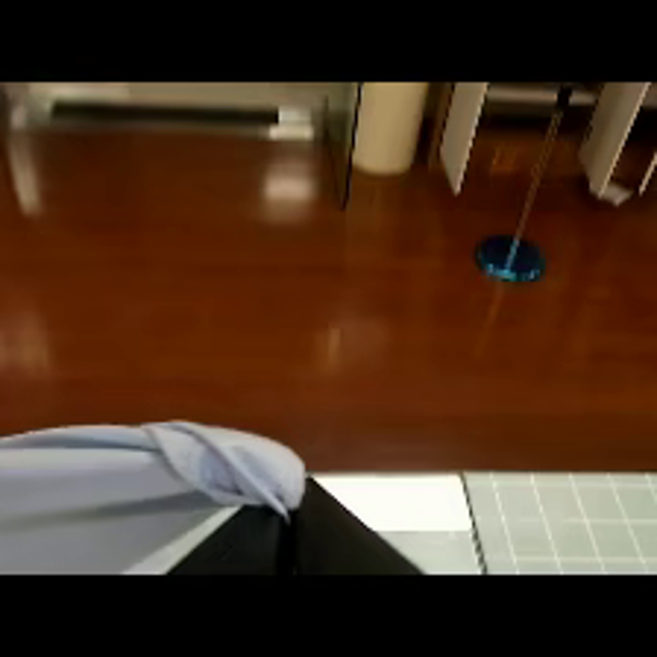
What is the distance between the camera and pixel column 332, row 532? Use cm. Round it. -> 15
